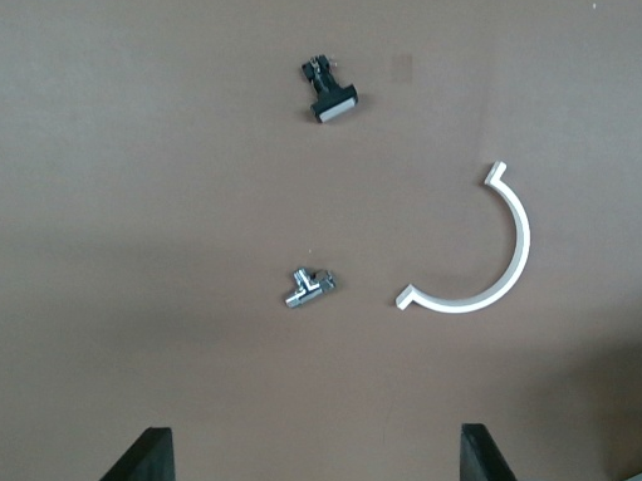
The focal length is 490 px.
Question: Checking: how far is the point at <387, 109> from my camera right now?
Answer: About 53.0 cm.

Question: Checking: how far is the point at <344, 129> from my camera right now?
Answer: About 53.5 cm.

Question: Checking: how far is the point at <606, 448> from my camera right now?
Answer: About 56.9 cm.

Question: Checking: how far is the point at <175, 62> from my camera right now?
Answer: About 53.6 cm.

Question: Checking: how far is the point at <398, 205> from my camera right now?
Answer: About 54.3 cm.

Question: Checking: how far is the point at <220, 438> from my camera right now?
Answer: About 59.3 cm.

